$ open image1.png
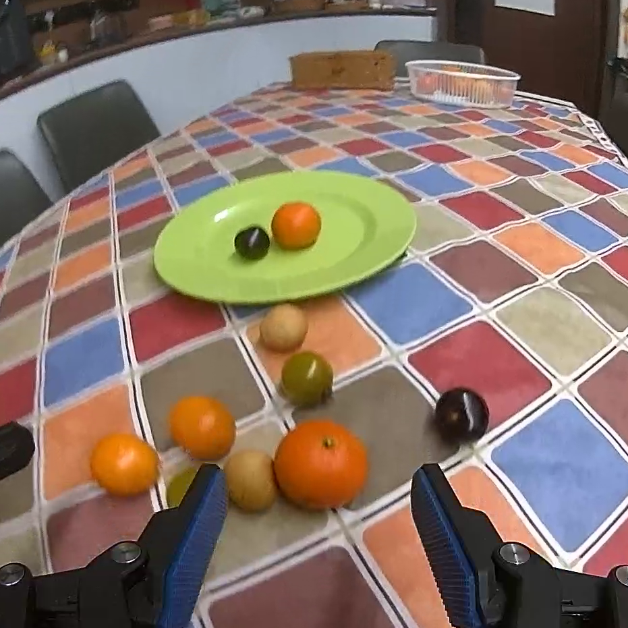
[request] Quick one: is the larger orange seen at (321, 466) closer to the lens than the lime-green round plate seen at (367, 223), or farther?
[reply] closer
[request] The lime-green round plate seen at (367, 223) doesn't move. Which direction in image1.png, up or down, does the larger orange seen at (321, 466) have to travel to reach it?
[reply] up
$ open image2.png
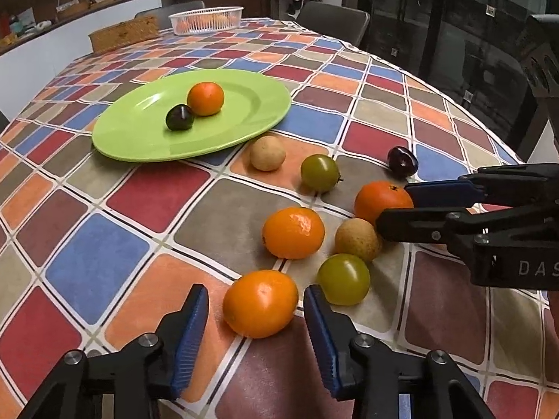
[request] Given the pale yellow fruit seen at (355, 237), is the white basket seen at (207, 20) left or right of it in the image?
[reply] left
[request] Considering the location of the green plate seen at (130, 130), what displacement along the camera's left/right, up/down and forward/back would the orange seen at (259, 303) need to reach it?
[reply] left by 0.135 metres / up by 0.133 metres / forward by 0.137 metres
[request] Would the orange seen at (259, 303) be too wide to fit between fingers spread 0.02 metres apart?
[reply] yes
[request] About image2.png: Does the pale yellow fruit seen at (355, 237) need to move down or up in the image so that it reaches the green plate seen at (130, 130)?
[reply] up
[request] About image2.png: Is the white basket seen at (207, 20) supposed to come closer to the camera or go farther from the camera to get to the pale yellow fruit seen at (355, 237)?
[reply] closer
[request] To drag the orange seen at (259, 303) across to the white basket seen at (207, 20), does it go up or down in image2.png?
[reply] up
